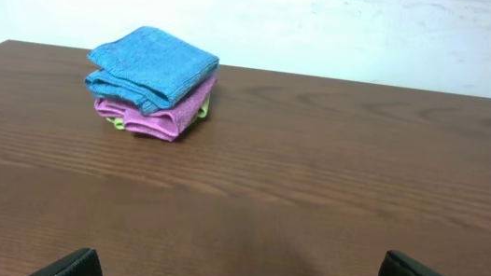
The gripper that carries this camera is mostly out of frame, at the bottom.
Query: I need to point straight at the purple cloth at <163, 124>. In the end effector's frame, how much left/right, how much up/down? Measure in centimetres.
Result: 8.8cm left, 5.1cm down
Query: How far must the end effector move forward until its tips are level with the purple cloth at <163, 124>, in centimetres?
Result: 27.3cm
